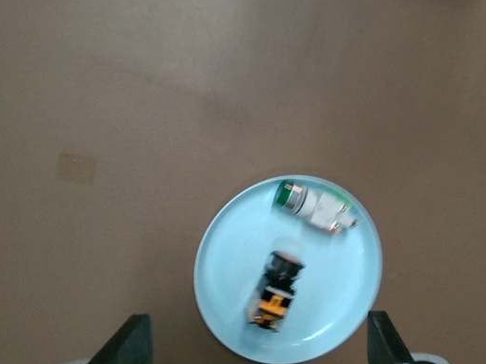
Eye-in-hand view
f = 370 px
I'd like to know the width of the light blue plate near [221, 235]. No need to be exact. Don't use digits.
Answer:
seven inches
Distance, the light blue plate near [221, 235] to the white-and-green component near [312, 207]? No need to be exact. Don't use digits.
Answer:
four inches
